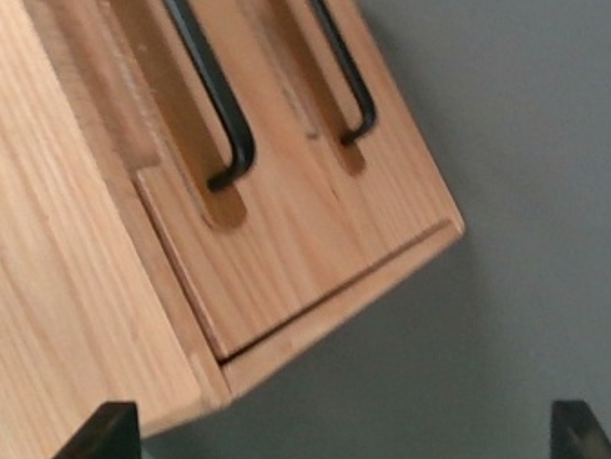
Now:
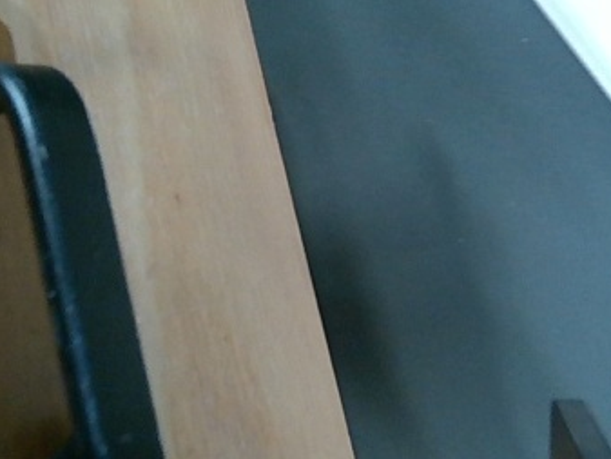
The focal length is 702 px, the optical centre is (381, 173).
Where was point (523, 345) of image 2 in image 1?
[528, 15]
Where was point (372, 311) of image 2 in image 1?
[417, 34]
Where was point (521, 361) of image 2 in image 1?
[529, 27]
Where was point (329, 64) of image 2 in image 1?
out of view
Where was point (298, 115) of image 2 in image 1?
out of view
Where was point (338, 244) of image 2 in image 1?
out of view
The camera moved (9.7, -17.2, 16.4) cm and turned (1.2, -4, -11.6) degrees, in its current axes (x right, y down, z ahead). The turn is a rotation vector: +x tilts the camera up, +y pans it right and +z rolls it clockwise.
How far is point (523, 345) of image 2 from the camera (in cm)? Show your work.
Match in image 1: (528, 15)
Lens distortion: small
Corrected for the turn = (528, 15) rotated by (-1.2, 4, 11.6) degrees = (607, 66)
Shift in y = 66 − 345 = -279 px
Pixels from centre = 66 − 173 = -107 px
Depth = (focal length × move down − pixels from centre × move ahead) / shift = (702 × (-17.2) − (-107) × 16.4) / (-279) = (-12074.4 − (-1754.8)) / (-279) = -10319.6 / (-279) = 37.0 cm
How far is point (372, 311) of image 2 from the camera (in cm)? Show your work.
Match in image 1: (417, 34)
Lens distortion: small
Corrected for the turn = (417, 34) rotated by (-1.2, 4, 11.6) degrees = (492, 63)
Shift in y = 63 − 311 = -248 px
Pixels from centre = 63 − 173 = -110 px
Depth = (focal length × move down − pixels from centre × move ahead) / shift = (702 × (-17.2) − (-110) × 16.4) / (-248) = (-12074.4 − (-1804)) / (-248) = -10270.4 / (-248) = 41.4 cm
